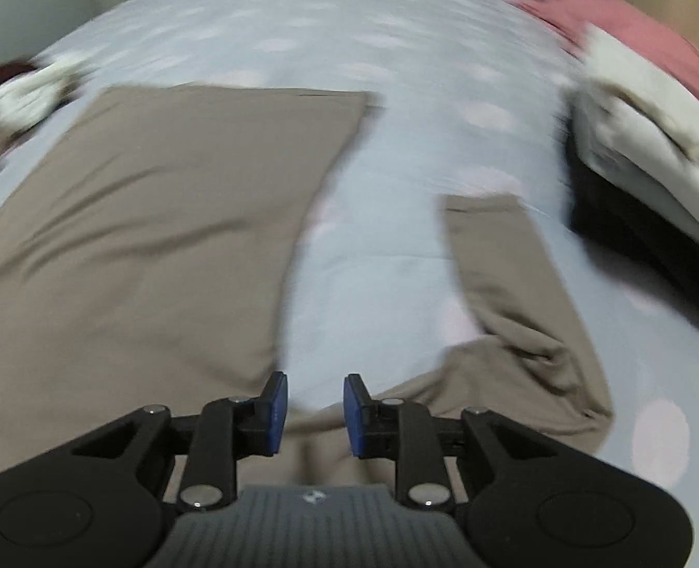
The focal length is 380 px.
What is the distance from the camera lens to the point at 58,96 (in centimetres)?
41.0

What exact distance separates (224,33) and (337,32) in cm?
19.3

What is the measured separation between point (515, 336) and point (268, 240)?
0.178 m

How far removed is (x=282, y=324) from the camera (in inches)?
9.12

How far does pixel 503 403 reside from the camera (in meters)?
0.206

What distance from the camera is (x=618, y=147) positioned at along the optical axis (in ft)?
0.690

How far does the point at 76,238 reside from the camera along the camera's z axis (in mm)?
262

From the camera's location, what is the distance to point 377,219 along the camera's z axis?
11.20 inches

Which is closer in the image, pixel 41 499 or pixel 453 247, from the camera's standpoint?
pixel 41 499

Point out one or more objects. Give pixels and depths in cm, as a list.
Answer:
- narrower beige strip [515,295]: 24.6 cm
- big beige panel [142,253]: 25.7 cm

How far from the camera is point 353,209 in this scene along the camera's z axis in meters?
0.290

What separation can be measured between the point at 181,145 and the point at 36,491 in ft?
1.157

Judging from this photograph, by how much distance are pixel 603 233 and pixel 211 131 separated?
1.225 ft

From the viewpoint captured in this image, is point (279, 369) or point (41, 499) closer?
point (41, 499)

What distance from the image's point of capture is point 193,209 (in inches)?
11.15

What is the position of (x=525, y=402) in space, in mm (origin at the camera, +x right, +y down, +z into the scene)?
(105, 69, 206)

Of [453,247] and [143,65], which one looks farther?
[143,65]

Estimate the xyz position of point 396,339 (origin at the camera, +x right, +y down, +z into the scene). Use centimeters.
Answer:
(2.8, 3.3, 22.9)
